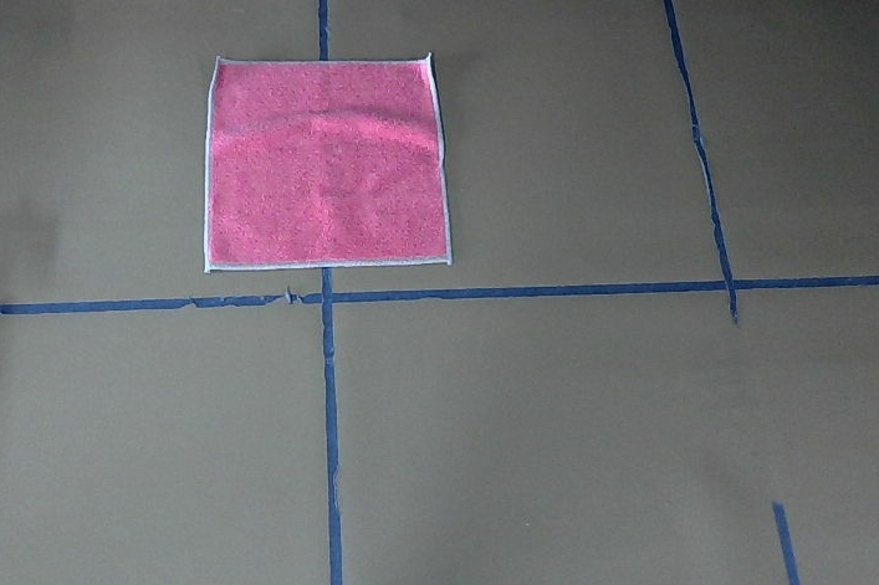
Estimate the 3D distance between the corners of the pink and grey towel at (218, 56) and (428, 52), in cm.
22.9
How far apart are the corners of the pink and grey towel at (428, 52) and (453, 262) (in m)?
0.243
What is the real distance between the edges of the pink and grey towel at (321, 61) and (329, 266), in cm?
23.1
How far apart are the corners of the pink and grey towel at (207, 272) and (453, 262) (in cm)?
24.3
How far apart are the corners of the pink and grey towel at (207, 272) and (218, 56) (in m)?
0.243
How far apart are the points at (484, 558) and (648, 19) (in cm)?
61.2
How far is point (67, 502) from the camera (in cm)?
75.1
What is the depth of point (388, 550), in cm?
74.6
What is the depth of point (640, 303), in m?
0.848
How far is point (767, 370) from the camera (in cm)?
82.0
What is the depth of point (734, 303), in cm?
84.9
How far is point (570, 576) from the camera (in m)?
0.745
